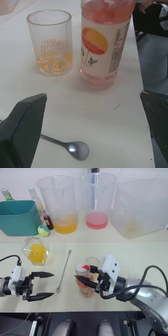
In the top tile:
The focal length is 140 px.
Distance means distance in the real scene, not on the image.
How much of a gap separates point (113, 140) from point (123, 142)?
14mm

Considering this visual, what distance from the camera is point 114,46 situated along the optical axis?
0.583 feet

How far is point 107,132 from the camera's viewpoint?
7.28 inches

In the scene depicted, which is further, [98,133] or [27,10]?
[27,10]

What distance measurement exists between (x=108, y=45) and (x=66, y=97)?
107mm

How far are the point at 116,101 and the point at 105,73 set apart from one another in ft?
0.162

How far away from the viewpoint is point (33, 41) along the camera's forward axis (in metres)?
0.222

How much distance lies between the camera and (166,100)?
7.5cm

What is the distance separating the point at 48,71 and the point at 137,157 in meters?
0.188

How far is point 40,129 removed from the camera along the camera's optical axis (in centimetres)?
8.7

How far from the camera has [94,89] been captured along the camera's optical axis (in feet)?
0.792

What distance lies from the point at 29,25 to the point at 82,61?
3.82 inches

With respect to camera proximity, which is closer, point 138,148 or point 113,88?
point 138,148

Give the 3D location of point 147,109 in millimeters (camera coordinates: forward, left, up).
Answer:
(91, -41, -17)

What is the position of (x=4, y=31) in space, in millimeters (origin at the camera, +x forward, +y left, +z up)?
(396, 232, 152)

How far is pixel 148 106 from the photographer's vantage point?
9.0 cm

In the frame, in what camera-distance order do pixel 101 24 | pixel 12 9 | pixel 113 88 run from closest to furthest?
pixel 101 24
pixel 113 88
pixel 12 9

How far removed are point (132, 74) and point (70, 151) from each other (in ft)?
0.591

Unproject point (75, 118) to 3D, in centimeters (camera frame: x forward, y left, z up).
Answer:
(19.9, 1.2, -4.9)

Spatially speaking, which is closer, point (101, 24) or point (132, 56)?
point (101, 24)

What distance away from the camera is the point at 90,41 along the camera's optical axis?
178 millimetres

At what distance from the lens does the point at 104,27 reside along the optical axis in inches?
6.35

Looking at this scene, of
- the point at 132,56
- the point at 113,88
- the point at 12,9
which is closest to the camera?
the point at 113,88
